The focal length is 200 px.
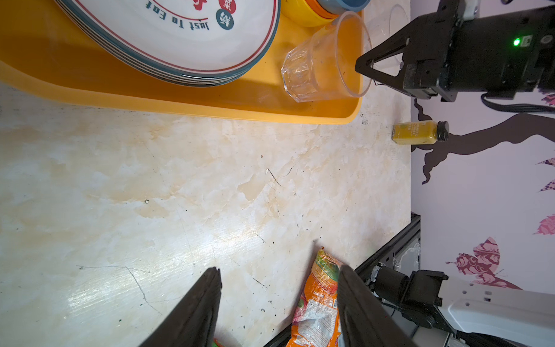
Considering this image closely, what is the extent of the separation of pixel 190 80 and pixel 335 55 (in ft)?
0.457

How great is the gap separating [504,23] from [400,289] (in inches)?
17.35

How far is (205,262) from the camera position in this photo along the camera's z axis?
0.238m

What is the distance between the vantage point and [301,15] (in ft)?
0.780

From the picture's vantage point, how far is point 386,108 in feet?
1.608

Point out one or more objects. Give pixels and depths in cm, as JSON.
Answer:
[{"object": "small yellow bottle", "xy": [419, 133], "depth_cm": 47.3}]

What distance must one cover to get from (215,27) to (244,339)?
35.4 cm

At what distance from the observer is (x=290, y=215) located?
317mm

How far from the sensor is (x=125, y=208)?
0.186 meters

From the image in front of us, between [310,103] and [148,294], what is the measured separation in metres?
0.306

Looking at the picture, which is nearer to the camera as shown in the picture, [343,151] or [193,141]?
[193,141]

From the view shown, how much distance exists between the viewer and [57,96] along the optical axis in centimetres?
10.4

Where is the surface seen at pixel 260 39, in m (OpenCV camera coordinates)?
(-0.018, -0.132, 0.208)

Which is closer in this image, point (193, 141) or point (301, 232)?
point (193, 141)

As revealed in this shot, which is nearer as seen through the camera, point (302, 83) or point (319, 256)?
point (302, 83)

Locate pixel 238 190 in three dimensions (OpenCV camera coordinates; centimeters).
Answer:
(-4.9, 2.0, 25.8)

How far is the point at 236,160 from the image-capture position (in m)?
0.252

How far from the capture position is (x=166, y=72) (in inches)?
6.18
